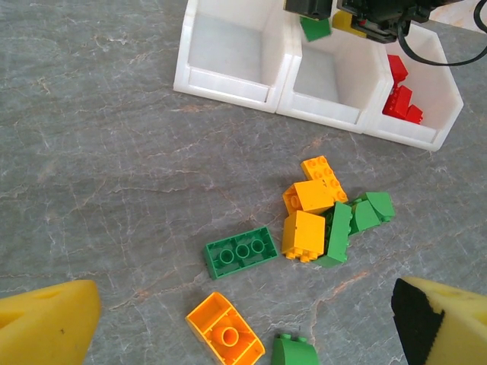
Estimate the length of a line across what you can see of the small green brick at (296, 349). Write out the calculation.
Physical size ~ 3.6 cm
Edge pixels: (272, 349), (314, 349)
Size in pixels = 314 - 272 = 42 px
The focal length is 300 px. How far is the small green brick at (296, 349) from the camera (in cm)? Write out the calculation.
Distance = focal length * physical size / size in pixels = 300 * 3.6 / 42 = 25.7 cm
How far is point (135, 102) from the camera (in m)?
0.34
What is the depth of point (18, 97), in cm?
30.0
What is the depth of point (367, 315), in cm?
30.9
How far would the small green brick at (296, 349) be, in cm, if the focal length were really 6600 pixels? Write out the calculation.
Distance = focal length * physical size / size in pixels = 6600 * 3.6 / 42 = 565.7 cm
